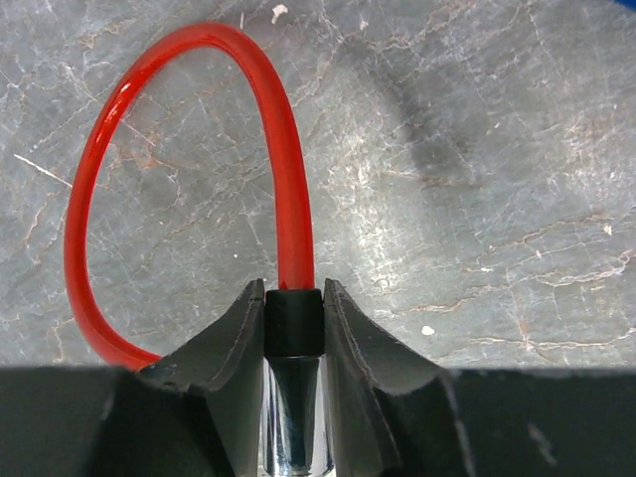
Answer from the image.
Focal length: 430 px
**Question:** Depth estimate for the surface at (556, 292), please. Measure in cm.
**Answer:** 23.4 centimetres.

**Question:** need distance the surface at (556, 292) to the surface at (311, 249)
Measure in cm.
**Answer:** 15.8 centimetres.

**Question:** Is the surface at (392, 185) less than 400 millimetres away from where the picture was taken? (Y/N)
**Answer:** Y.

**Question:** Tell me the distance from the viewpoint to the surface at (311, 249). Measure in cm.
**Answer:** 14.7 centimetres.

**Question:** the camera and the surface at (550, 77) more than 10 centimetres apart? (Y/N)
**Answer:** Y.

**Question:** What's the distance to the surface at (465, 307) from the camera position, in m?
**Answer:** 0.255 metres.

